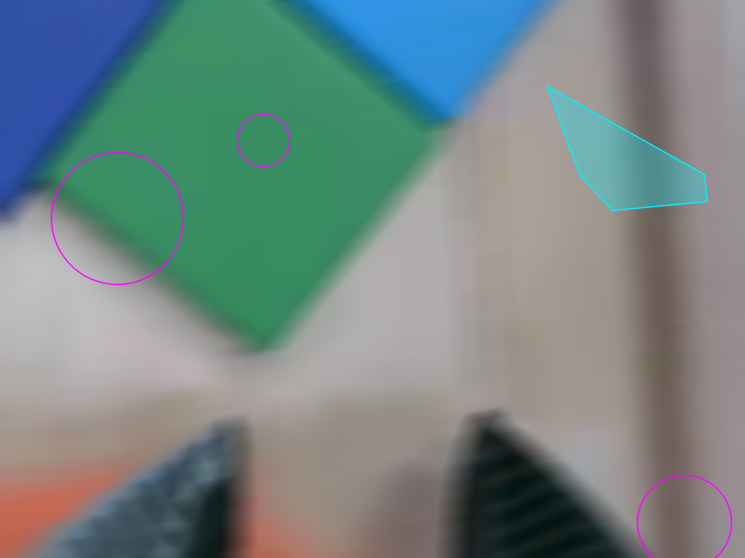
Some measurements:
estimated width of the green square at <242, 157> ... 3.8 cm
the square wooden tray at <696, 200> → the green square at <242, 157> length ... 6.2 cm
